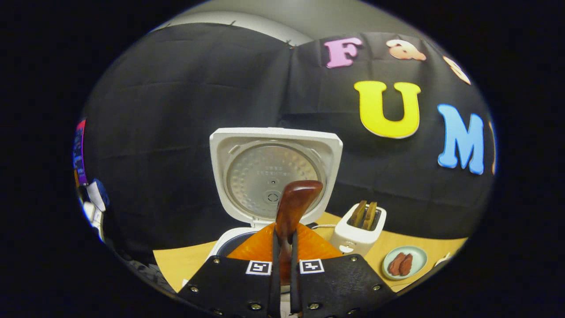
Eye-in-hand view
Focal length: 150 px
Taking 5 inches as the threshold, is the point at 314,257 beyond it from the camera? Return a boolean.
false
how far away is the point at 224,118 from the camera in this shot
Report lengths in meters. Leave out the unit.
0.784
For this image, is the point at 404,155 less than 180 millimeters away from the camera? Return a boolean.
false
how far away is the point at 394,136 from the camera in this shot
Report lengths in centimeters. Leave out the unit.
44.1
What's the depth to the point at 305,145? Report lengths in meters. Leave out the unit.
0.240
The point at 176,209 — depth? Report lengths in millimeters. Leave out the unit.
705
